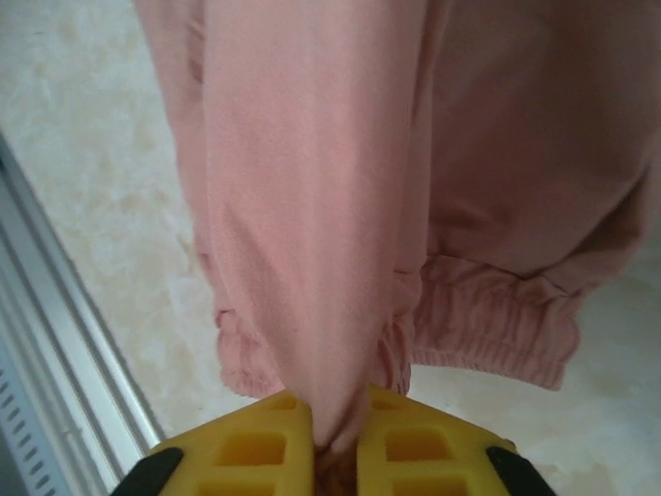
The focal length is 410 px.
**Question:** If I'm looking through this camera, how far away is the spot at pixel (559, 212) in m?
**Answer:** 0.17

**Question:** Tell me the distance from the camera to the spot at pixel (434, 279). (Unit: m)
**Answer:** 0.19

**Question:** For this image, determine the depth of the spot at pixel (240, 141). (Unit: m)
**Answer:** 0.07

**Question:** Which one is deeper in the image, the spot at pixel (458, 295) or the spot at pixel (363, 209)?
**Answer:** spot at pixel (458, 295)

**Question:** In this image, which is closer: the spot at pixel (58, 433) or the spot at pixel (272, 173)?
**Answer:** spot at pixel (272, 173)

